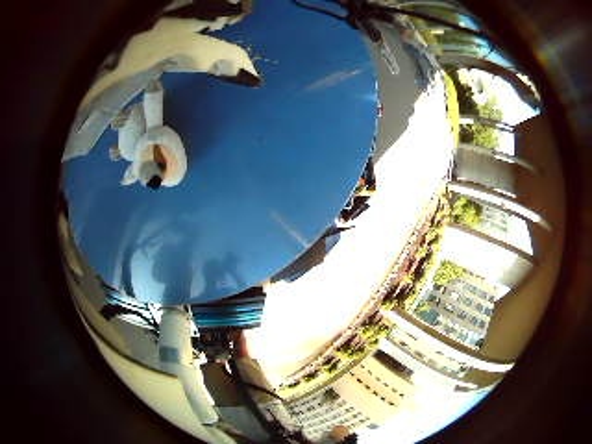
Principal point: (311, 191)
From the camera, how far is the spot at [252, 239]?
0.27 metres

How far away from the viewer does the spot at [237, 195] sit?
0.23 metres

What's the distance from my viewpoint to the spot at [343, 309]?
2.51 metres

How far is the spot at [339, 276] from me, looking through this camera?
1.97 metres

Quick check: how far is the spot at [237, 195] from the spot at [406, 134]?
3.17 metres

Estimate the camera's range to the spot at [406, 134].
2.22 metres

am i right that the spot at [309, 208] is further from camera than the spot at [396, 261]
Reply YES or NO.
NO

